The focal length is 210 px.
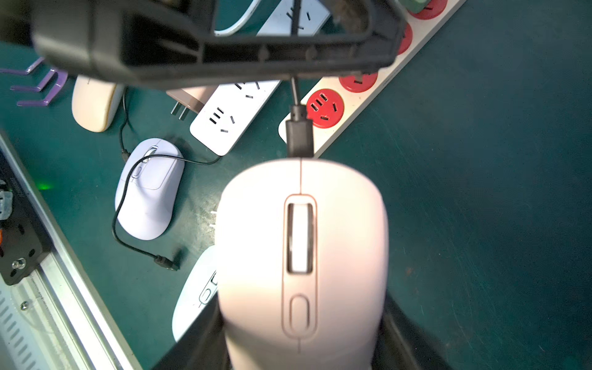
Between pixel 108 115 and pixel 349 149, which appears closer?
pixel 349 149

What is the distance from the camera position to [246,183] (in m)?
0.070

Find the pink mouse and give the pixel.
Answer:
(300,256)

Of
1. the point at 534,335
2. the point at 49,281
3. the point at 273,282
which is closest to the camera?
the point at 273,282

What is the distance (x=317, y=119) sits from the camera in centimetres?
19.8

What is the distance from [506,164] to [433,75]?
10.9cm

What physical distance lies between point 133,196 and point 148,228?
0.118 feet

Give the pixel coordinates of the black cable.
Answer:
(293,91)

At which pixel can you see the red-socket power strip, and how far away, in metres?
(368, 96), 0.197 metres

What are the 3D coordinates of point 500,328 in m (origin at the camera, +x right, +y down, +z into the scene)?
(0.187, 0.132, 0.190)

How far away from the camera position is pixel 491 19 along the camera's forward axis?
21.5 centimetres

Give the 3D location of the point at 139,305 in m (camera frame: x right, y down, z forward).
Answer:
(-0.183, 0.143, 0.243)

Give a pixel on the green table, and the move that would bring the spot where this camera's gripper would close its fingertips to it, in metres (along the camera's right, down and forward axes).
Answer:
(480, 224), offset (0.173, -0.005, 0.105)

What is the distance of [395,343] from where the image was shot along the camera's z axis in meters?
0.069

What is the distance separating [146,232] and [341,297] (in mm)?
248

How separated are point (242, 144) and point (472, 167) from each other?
242mm

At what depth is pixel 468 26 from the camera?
218mm

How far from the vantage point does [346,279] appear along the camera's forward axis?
0.063m

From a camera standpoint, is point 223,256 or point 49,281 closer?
point 223,256

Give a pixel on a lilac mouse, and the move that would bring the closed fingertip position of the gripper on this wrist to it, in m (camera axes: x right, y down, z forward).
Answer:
(149, 192), offset (-0.162, -0.033, 0.127)

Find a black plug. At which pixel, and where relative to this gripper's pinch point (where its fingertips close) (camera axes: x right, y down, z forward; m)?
[299,134], offset (-0.004, -0.066, -0.012)

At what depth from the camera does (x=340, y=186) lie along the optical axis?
66 millimetres

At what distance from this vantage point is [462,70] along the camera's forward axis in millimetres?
215
